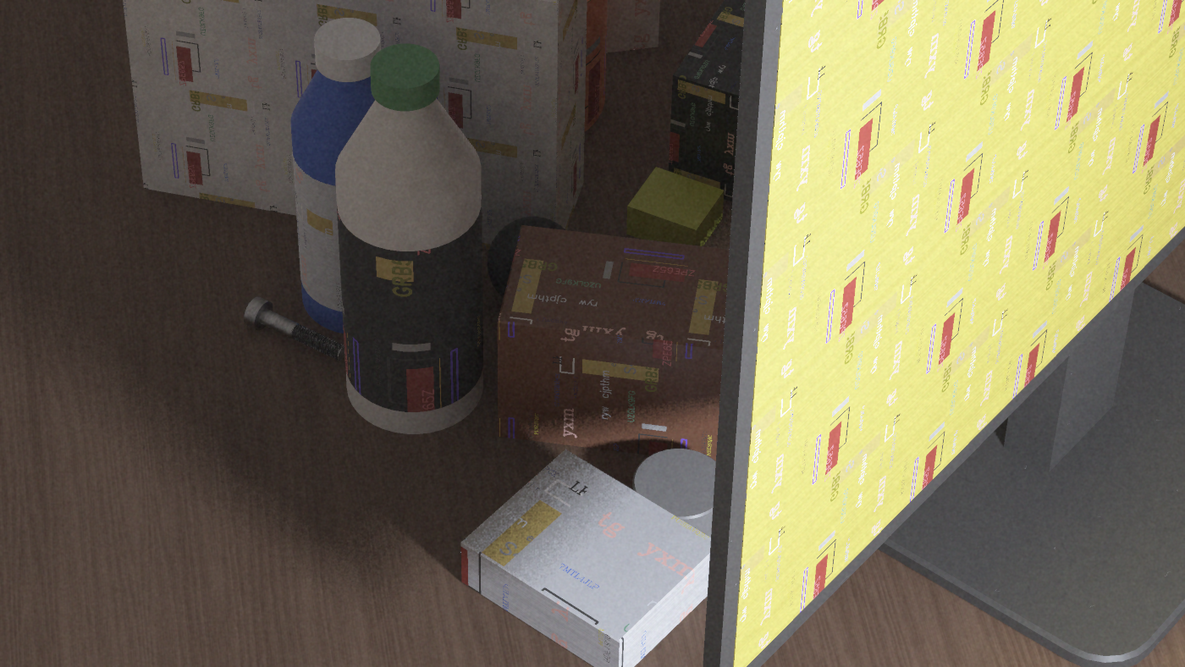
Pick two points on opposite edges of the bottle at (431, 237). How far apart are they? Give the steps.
Physical span ≈ 6.4 cm
Edge pixels: (339, 239), (482, 237)
Apparent span = √((482 − 339)² + (239 − 237)²) = 143 px
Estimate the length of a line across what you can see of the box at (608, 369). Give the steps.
Physical span ≈ 10.0 cm
Edge pixels: (599, 449), (624, 237)
Apparent span = √((624 − 599)² + (449 − 237)²) = 213 px
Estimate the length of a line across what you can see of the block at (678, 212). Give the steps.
Physical span ≈ 4.4 cm
Edge pixels: (633, 197), (716, 226)
Apparent span = √((716 − 633)² + (226 − 197)²) = 88 px
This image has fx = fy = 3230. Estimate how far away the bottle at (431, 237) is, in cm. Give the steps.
Depth = focal length × physical span ÷ apparent span = 3230 × 6.4 ÷ 143 = 144.6 cm
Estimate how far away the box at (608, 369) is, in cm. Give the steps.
Depth = focal length × physical span ÷ apparent span = 3230 × 10.0 ÷ 213 = 151.6 cm
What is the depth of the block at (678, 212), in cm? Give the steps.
Depth = focal length × physical span ÷ apparent span = 3230 × 4.4 ÷ 88 = 161.5 cm
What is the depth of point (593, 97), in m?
1.651
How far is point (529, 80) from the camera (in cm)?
152.0
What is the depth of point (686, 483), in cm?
146.8
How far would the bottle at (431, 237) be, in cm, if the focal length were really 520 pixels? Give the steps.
Depth = focal length × physical span ÷ apparent span = 520 × 6.4 ÷ 143 = 23.3 cm
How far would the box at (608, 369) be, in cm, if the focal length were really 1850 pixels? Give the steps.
Depth = focal length × physical span ÷ apparent span = 1850 × 10.0 ÷ 213 = 86.9 cm
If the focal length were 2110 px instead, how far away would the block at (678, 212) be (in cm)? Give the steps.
Depth = focal length × physical span ÷ apparent span = 2110 × 4.4 ÷ 88 = 105.5 cm
